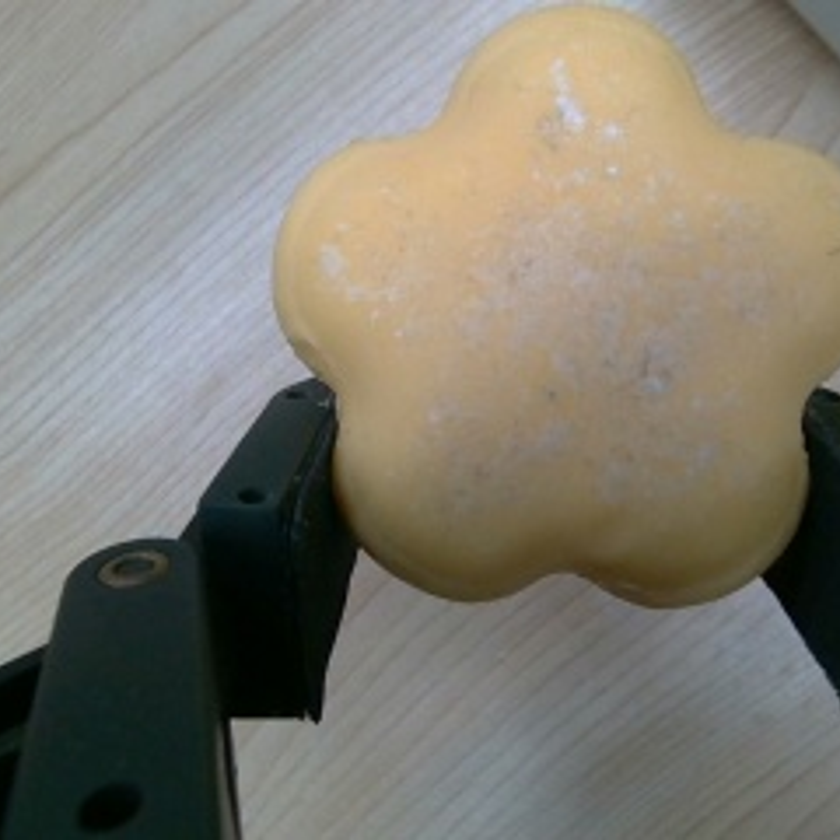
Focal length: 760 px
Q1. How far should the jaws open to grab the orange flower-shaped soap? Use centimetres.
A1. 6.1 cm

